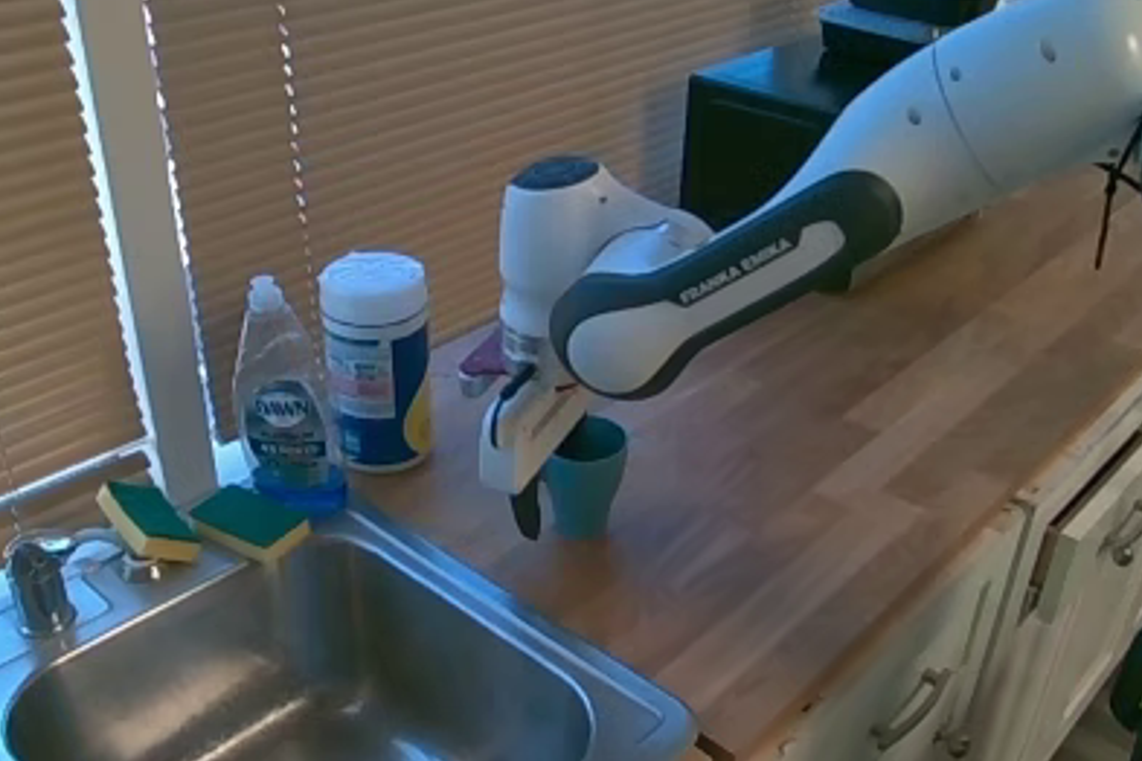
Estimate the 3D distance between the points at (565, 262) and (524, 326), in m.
0.070
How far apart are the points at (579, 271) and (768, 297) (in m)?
0.181
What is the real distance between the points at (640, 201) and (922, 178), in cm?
22.4
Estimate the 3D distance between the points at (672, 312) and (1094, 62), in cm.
28.5
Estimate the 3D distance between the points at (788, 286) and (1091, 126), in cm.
19.4
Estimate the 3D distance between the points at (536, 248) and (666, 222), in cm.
10.0
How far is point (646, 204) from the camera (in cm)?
89.3
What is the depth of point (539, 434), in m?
0.981
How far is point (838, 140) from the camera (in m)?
0.750
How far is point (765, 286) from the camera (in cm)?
76.9
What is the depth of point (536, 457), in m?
0.989
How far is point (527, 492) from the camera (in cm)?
102.1
